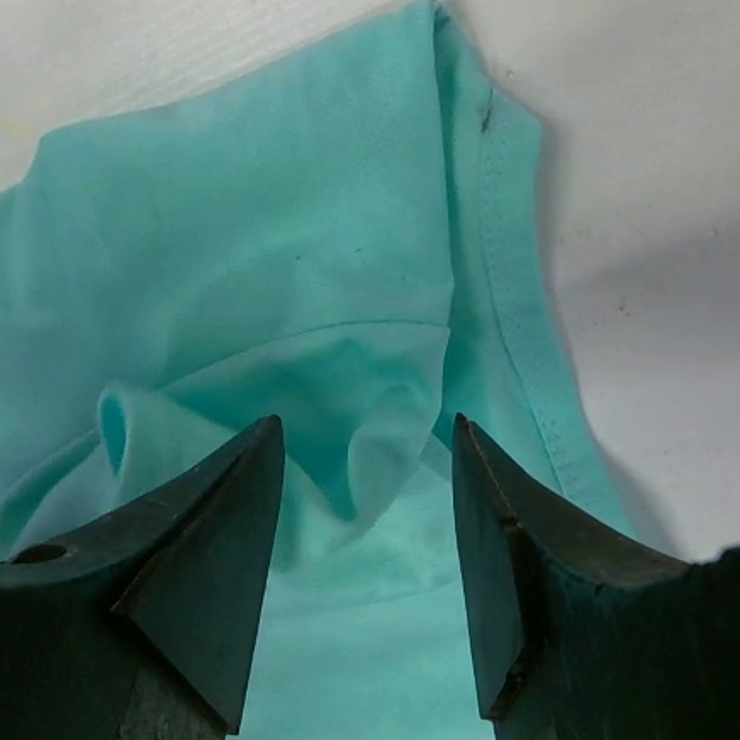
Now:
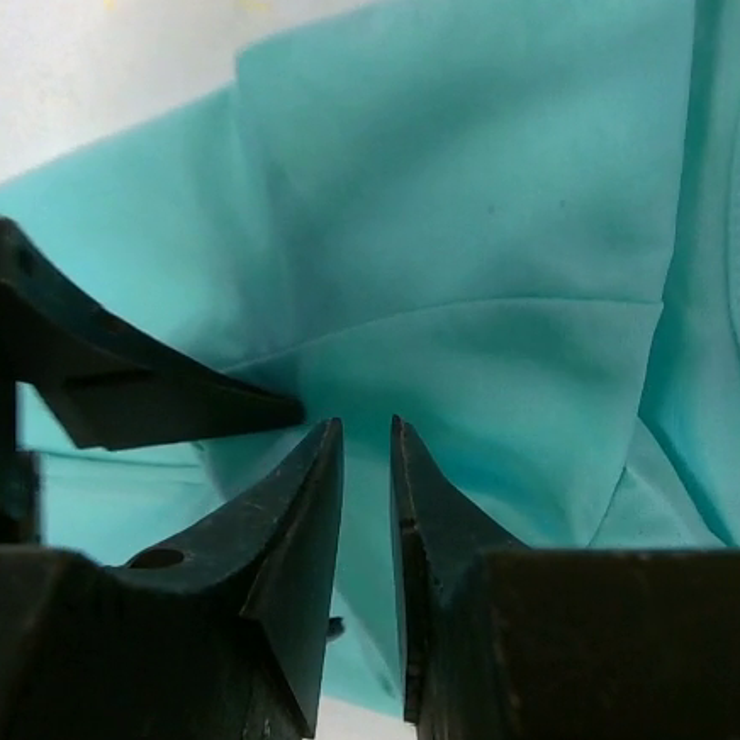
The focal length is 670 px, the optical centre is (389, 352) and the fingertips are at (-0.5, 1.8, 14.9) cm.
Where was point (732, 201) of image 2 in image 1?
[487, 253]
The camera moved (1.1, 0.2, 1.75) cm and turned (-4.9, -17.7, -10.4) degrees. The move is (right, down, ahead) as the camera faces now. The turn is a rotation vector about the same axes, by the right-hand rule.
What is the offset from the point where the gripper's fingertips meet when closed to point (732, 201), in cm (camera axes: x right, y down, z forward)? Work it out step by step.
In image 1: (487, 253)
Lens distortion: small, but there's too little parallax to triangulate reliably
Estimated depth ≈ 14.9 cm
Right of the camera = (x - centre x) × depth / focal length = (732 - 389) × 14.9 / 670 = 7.6 cm
Down from the camera = (y - centre y) × depth / focal length = (201 - 352) × 14.9 / 670 = -3.4 cm
Offset = (right, down, depth) - fingertips = (7.6, -3.4, 14.9) - (-0.5, 1.8, 14.9) = (8.1, -5.2, 0.0) cm
Between the fingers? no
